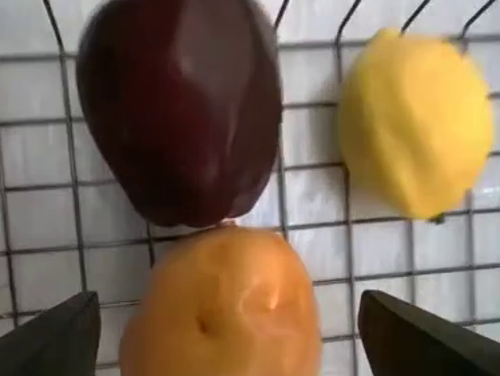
Prompt: To open up space between the gripper and the plum near (178, 105), which way should the gripper move sideways?
Response: right

Prompt: Is it true that the orange near (217, 345) is more than 2 inches off the gripper's pointing axis? (Y/N)
Response: N

Prompt: Judging by the image, which way, down or up, should the plum near (178, 105) go to reach the orange near (217, 345)?
Response: down

